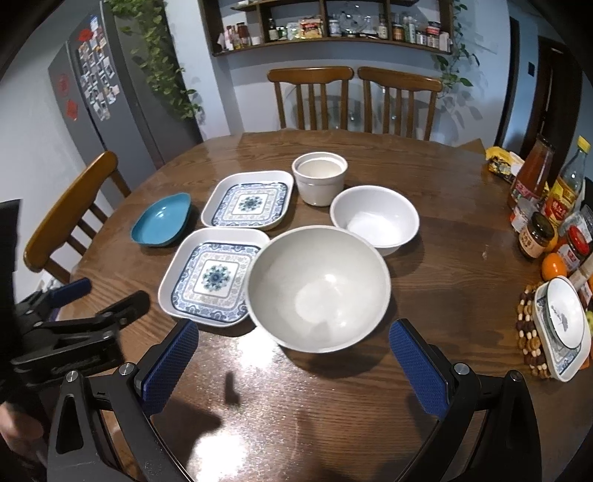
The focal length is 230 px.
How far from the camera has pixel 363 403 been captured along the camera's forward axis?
0.587ft

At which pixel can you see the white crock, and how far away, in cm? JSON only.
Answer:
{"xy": [319, 178], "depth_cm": 29.9}

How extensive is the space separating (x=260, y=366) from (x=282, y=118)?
116.8cm

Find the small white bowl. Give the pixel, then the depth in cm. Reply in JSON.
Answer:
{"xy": [374, 220], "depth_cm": 31.5}

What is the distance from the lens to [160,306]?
25.2cm

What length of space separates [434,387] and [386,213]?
10.95 inches

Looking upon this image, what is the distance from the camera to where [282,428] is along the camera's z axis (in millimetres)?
173

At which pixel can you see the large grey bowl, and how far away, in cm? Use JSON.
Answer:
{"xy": [318, 289], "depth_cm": 25.8}

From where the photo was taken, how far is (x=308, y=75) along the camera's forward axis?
0.85 m

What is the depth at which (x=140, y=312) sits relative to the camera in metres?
0.13

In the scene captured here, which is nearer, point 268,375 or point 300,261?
point 268,375

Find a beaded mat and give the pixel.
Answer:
[528,334]

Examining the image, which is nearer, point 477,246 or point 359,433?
point 359,433

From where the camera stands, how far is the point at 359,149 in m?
0.46

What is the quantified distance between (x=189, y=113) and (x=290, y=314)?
1.37 meters

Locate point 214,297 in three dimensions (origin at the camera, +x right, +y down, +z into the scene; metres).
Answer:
(-0.100, 0.056, 0.272)

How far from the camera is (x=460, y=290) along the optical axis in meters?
0.23

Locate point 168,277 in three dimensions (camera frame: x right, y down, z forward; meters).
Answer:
(-0.177, 0.034, 0.284)

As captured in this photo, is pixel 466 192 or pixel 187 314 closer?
pixel 187 314

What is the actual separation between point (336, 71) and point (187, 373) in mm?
1190

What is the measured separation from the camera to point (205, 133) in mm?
1261
